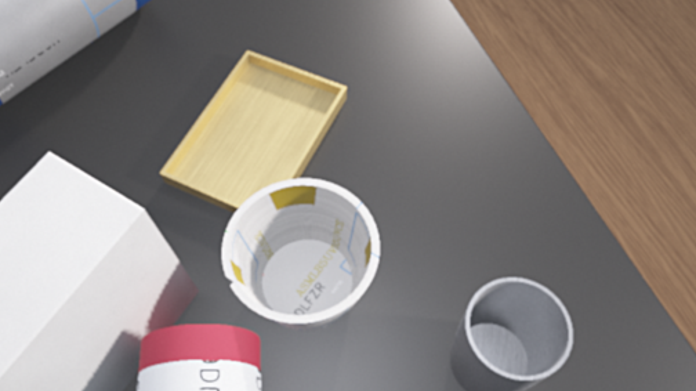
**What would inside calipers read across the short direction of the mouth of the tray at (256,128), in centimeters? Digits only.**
6

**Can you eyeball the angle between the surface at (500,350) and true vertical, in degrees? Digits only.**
90

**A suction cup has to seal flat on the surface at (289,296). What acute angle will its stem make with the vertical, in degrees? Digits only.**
0

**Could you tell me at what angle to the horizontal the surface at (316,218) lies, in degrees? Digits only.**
78

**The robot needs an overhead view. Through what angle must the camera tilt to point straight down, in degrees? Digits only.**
29

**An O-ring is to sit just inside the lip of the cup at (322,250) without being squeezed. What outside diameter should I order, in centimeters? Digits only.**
6

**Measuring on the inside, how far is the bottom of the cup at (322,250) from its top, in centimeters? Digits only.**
4

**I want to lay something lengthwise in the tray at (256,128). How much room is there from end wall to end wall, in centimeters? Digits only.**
9

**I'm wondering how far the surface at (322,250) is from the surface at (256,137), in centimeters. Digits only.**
9

